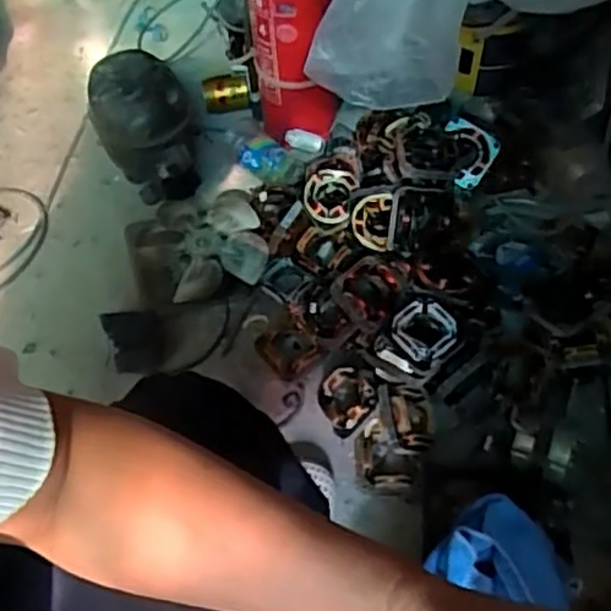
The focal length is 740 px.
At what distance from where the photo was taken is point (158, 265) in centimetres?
103.3

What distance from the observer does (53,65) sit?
1.346m

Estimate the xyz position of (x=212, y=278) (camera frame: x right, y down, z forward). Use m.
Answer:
(-0.127, -0.040, 0.993)

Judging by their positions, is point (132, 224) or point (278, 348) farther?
point (132, 224)

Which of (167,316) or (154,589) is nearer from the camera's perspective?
(154,589)

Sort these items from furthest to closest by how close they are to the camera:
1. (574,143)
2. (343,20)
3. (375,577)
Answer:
(574,143)
(343,20)
(375,577)

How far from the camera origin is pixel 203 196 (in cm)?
118.8

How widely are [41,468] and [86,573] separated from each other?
73 millimetres

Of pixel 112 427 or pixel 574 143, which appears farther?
pixel 574 143

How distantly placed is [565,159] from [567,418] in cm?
40.4

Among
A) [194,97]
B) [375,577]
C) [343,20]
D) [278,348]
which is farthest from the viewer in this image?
[194,97]

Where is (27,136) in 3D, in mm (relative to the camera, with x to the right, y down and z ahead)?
(-481, -294, 1237)

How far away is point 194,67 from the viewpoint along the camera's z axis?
132.5cm

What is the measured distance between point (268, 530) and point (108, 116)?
0.861m

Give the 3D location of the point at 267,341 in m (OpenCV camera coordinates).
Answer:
(-0.052, 0.044, 0.994)

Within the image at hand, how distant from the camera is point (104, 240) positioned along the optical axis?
1081mm

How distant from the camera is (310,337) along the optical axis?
3.298 ft

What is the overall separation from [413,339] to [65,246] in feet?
1.772

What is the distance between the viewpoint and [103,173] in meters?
1.188

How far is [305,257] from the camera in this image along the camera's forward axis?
1.044 m

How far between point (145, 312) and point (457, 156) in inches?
19.20

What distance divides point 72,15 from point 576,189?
99.7 centimetres

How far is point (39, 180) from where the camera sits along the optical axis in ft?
3.837
